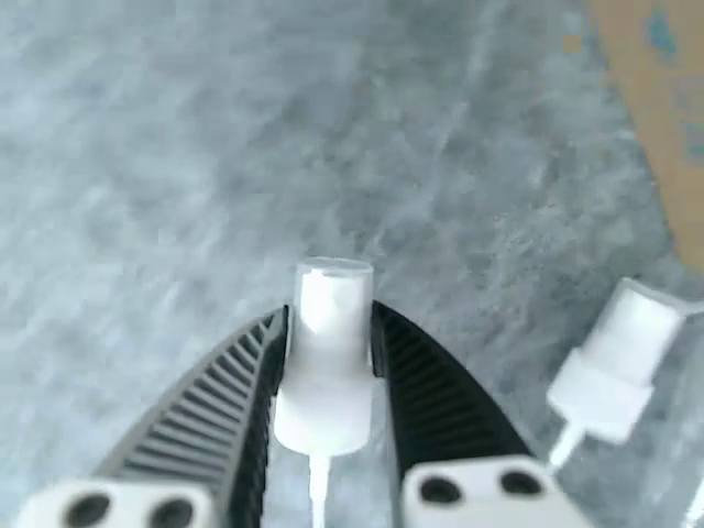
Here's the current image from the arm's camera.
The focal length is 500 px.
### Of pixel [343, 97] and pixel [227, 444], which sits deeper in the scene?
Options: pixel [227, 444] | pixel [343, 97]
pixel [343, 97]

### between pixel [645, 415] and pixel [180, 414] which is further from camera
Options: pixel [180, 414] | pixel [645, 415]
pixel [645, 415]

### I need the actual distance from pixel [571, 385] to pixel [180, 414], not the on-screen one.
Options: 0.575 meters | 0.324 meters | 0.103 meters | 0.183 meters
0.103 meters

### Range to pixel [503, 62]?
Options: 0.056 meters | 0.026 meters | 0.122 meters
0.122 meters

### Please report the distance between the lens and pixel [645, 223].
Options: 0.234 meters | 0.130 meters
0.130 meters

